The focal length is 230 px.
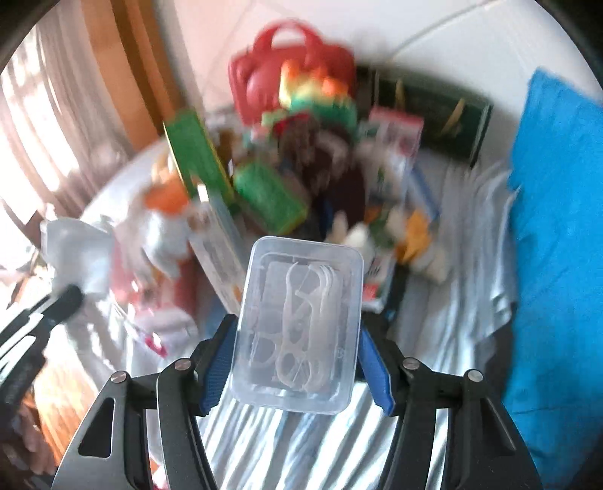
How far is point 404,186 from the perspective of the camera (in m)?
0.296

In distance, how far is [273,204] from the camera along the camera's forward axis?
23.3 centimetres

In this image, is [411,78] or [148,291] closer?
[148,291]

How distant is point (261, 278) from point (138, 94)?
4.182 feet

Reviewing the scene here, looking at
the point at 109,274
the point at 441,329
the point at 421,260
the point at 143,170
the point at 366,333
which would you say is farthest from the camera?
the point at 143,170

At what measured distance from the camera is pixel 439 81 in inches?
12.59

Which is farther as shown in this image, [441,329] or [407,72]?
[407,72]

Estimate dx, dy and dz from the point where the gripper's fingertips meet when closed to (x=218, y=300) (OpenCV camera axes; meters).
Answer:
(-0.100, 0.019, 0.150)

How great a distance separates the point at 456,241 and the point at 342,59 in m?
0.414

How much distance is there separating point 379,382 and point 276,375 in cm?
4.8

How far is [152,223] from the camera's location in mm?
211

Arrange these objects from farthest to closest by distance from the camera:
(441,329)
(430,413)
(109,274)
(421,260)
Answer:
(109,274), (421,260), (441,329), (430,413)

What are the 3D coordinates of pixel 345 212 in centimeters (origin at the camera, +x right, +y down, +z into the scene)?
(5.9, -5.5, 28.0)

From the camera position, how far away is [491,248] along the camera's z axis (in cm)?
26.1

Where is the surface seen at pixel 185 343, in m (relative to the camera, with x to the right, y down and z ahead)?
(-0.140, 0.109, 0.254)

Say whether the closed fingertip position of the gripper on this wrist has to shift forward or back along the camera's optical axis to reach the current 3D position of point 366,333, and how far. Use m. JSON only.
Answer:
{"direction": "back", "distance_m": 0.033}

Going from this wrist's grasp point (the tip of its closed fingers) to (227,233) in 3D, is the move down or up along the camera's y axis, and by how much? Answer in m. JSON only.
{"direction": "up", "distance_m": 0.061}

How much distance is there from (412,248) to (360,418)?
0.628ft

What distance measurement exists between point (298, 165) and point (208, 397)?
0.277 m

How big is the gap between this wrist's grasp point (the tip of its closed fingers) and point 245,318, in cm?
3.5

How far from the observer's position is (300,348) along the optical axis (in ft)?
0.332

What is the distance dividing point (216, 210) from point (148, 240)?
0.274 ft

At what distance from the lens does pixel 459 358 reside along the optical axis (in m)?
0.189

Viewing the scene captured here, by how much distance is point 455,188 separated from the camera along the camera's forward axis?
351mm

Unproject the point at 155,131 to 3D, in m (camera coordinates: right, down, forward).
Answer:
(-0.740, -0.651, 0.914)

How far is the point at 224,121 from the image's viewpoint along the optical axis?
635 mm
